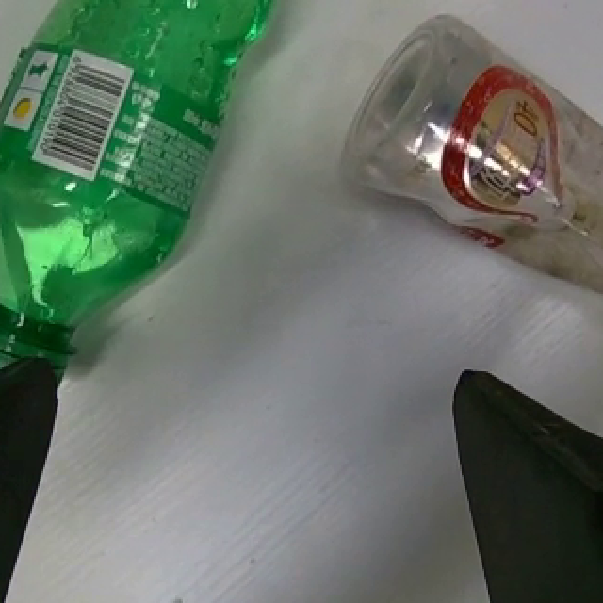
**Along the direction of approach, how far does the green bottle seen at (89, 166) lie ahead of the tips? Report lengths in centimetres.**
~6.5 cm

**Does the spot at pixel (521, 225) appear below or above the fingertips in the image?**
Above

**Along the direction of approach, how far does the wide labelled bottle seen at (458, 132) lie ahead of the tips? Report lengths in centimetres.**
~8.3 cm

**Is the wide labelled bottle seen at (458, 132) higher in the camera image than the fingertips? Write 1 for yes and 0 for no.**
1

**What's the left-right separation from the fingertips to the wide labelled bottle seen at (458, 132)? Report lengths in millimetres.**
Right 54 mm

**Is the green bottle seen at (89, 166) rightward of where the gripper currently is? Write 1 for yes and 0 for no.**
0

